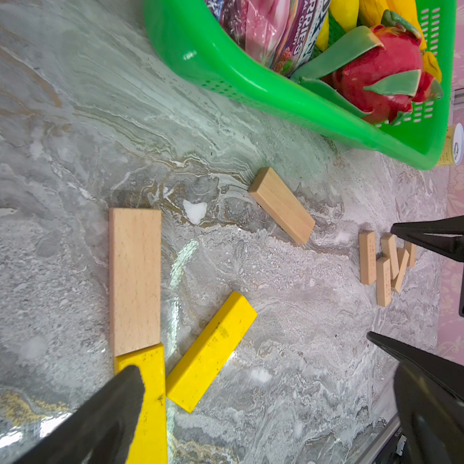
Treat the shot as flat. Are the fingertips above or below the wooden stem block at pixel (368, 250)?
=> Below.
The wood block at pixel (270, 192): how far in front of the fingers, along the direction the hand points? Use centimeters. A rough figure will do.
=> ~17 centimeters.
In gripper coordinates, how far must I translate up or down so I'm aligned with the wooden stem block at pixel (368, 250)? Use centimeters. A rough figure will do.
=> Down: 12 centimeters.
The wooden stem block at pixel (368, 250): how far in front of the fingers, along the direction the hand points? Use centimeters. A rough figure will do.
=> ~27 centimeters.
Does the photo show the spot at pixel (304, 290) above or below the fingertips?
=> Above.
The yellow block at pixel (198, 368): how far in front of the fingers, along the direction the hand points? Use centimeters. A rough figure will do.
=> ~8 centimeters.
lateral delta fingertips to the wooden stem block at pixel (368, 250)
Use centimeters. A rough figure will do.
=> Right: 15 centimeters.
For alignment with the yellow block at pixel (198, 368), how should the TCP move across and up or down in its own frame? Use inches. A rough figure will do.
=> Left: 2 inches, down: 4 inches.
